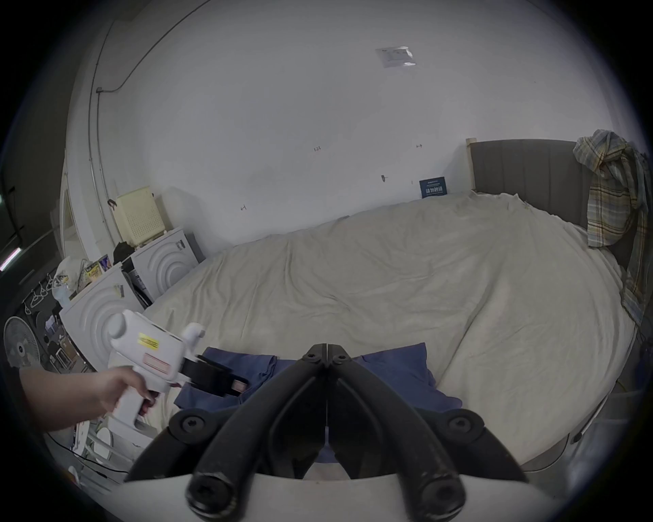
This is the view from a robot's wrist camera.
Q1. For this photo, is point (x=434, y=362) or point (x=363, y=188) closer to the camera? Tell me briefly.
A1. The closer one is point (x=434, y=362).

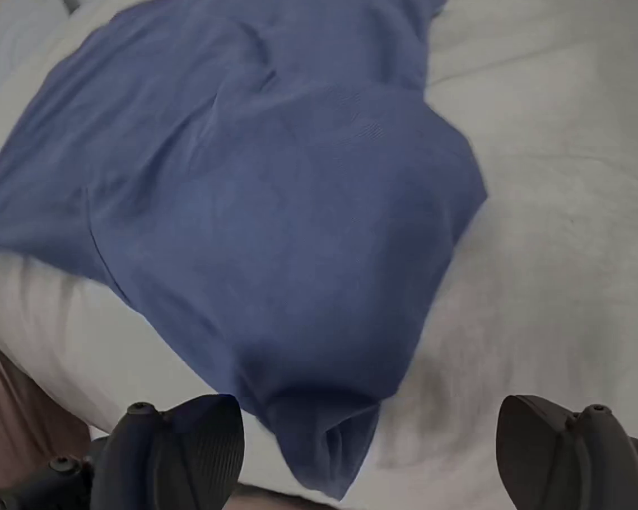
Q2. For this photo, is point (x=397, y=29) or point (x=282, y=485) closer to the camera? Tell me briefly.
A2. The closer one is point (x=282, y=485).

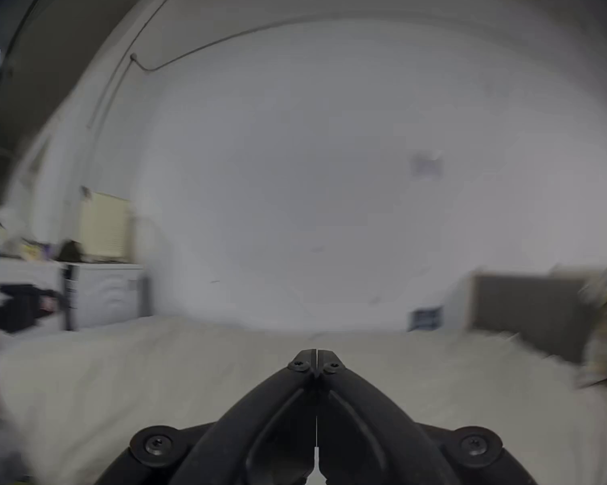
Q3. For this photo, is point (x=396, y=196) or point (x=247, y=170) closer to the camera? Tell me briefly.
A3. The closer one is point (x=396, y=196).

